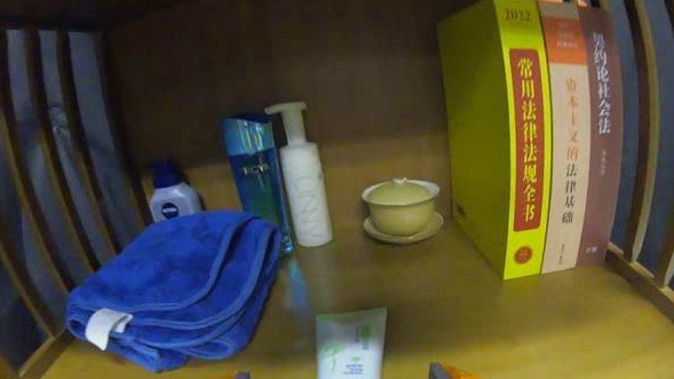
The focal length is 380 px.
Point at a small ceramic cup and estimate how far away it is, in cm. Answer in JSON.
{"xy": [401, 198], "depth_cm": 38.7}
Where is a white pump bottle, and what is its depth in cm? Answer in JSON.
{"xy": [304, 183], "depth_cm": 41.9}
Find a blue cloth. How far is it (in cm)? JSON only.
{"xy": [187, 278], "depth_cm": 28.2}
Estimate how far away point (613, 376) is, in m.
0.18
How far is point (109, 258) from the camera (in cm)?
39.3
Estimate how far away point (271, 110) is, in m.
0.39
